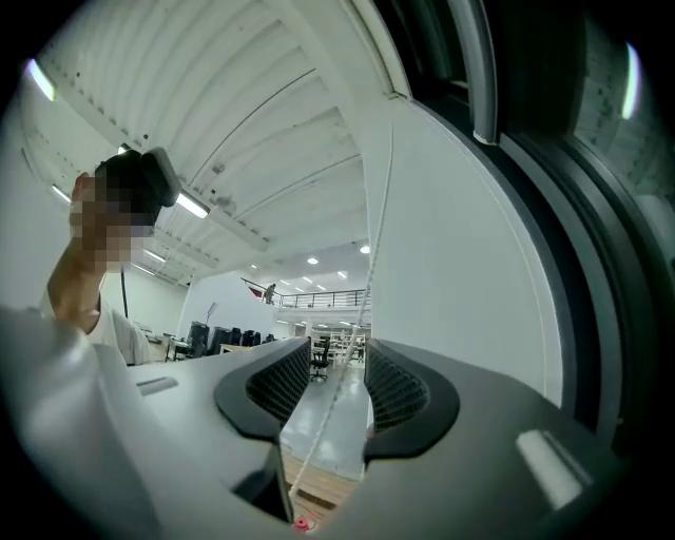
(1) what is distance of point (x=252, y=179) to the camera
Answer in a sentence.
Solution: Looking through the camera, point (x=252, y=179) is about 1.347m away.
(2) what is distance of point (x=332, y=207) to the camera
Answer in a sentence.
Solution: Looking through the camera, point (x=332, y=207) is about 1.653m away.
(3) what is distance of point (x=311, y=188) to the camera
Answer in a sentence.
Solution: Looking through the camera, point (x=311, y=188) is about 1.445m away.
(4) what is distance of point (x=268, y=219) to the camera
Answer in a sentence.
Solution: Looking through the camera, point (x=268, y=219) is about 1.886m away.
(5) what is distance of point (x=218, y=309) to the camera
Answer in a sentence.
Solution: Looking through the camera, point (x=218, y=309) is about 3.769m away.
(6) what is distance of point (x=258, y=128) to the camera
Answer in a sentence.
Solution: Looking through the camera, point (x=258, y=128) is about 0.905m away.
